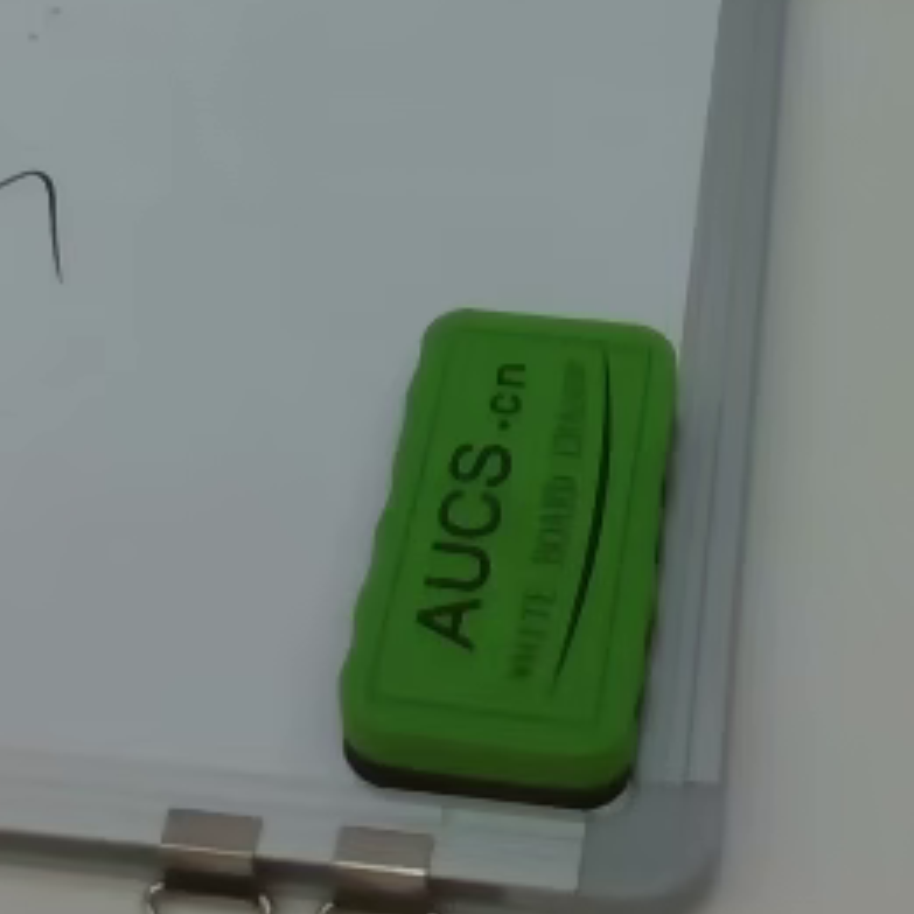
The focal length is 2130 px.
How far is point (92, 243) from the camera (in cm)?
52.5
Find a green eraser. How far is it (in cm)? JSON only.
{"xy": [502, 625], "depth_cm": 41.8}
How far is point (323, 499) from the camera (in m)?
0.474
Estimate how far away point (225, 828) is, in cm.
40.6
